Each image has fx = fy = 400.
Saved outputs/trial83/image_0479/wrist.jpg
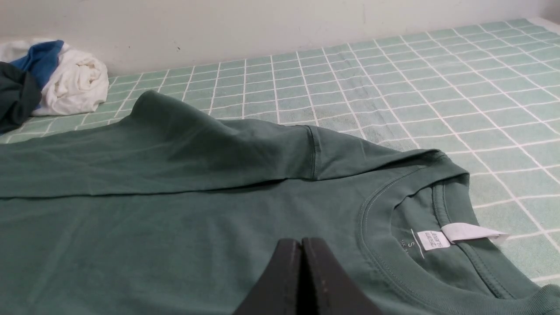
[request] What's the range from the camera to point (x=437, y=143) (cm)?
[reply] 43.9 cm
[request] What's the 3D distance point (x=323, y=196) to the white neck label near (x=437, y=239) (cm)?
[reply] 11.3 cm
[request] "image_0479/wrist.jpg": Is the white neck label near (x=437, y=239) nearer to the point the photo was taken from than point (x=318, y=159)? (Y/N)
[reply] Y
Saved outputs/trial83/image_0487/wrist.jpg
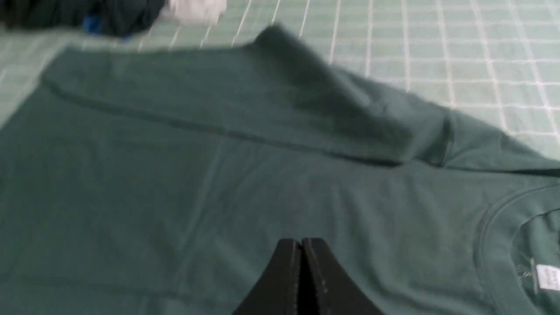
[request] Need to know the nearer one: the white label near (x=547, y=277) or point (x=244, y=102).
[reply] the white label near (x=547, y=277)
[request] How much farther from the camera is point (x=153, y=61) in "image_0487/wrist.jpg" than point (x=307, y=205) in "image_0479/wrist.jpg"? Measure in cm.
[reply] 20.1 cm
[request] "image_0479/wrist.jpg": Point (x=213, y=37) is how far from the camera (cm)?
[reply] 74.4 cm
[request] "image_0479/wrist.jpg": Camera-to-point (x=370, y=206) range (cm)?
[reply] 36.1 cm
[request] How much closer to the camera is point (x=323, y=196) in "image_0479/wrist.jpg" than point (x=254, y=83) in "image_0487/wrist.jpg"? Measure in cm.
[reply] 13.9 cm
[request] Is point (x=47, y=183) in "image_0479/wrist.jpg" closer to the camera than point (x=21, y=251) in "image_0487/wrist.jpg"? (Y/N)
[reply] N
